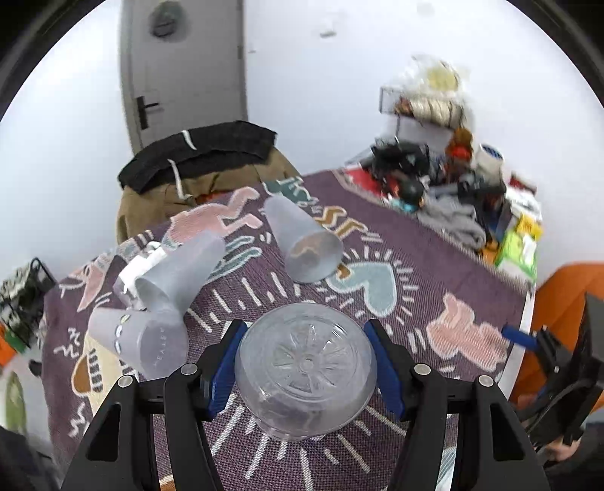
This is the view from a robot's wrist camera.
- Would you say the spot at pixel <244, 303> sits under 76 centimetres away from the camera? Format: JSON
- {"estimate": true}
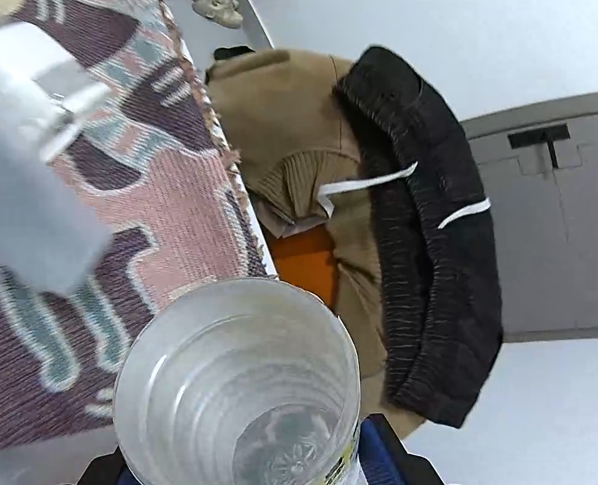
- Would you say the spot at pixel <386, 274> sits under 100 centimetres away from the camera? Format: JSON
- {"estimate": true}
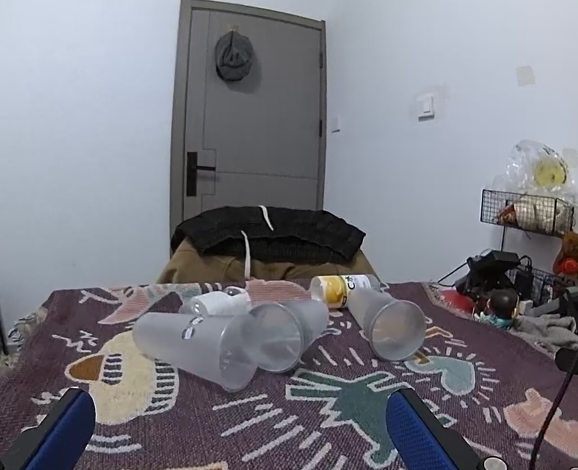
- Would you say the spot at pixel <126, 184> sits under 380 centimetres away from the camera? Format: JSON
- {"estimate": true}
